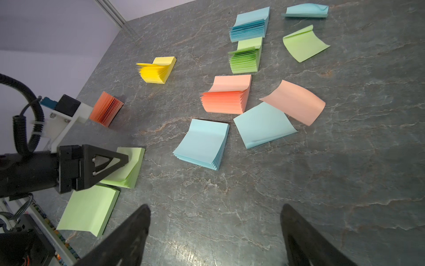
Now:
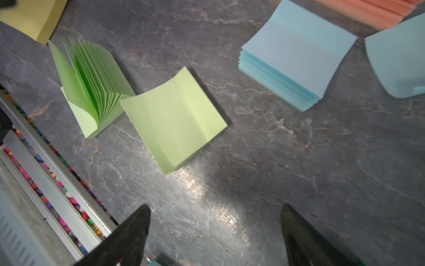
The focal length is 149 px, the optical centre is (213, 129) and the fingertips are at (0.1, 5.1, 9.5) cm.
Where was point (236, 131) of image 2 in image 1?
[186, 197]
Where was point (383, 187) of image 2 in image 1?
[275, 199]
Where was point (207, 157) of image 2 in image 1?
[173, 223]
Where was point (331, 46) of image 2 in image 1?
[218, 132]
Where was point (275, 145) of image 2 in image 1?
[210, 198]
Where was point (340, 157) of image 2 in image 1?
[246, 190]
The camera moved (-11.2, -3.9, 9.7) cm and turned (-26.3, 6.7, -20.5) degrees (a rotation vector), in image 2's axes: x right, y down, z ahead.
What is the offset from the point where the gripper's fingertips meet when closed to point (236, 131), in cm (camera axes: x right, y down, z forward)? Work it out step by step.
Match in image 1: (186, 197)
Lens distortion: small
Without the rotation = (186, 197) rotated by (26.3, -6.7, 20.5) degrees = (161, 111)
Shift in x = 161 - 236 = -75 px
Pixels from centre = 161 - 213 = -52 px
Depth = (focal length * move right - pixels from centre * move ahead) / shift = (149 * (-11.2) - (-52) * 9.7) / (-75) = (-1668.8 - (-504.4)) / (-75) = -1164.4 / (-75) = 15.5 cm
Right of the camera = (x - centre x) * depth / focal length = (236 - 213) * 15.5 / 149 = 2.4 cm
Down from the camera = (y - centre y) * depth / focal length = (131 - 129) * 15.5 / 149 = 0.2 cm
From the fingertips = (right, down, depth) - fingertips = (2.4, 0.2, 15.5) - (0.1, 5.1, 9.5) = (2.3, -4.9, 6.0) cm
If I closed now, would that point be between the fingertips? no
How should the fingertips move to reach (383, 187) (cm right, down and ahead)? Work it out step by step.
Match in image 1: (275, 199)
Lens distortion: small
Without the rotation = (275, 199) rotated by (26.3, -6.7, 20.5) degrees = (237, 138)
Shift in x = 237 - 383 = -146 px
Pixels from centre = 237 - 213 = 24 px
Depth = (focal length * move right - pixels from centre * move ahead) / shift = (149 * (-11.2) - 24 * 9.7) / (-146) = (-1668.8 - 232.8) / (-146) = -1901.6 / (-146) = 13.0 cm
Right of the camera ~ 14.9 cm
Down from the camera ~ 4.7 cm
From the fingertips = (right, down, depth) - fingertips = (14.9, 4.7, 13.0) - (0.1, 5.1, 9.5) = (14.8, -0.4, 3.5) cm
If I closed now, would that point be between the fingertips? no
